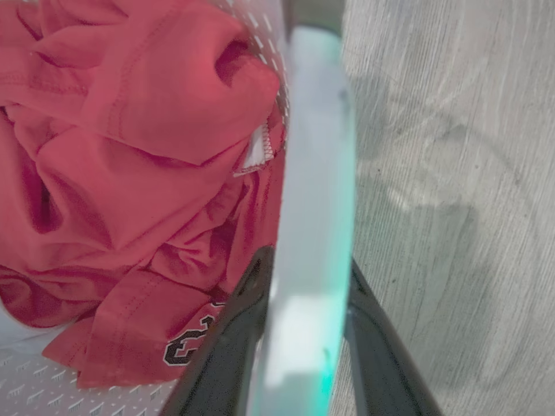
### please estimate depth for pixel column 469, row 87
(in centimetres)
The camera is 17.9cm from pixel column 469, row 87.

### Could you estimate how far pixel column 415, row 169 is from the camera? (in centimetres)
It's about 19.3cm away.

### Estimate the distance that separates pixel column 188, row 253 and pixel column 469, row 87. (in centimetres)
Best guess: 20.8cm.

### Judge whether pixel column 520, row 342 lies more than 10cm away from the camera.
Yep.

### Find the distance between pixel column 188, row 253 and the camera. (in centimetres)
Maybe 16.6cm.

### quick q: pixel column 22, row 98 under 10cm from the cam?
Nope.

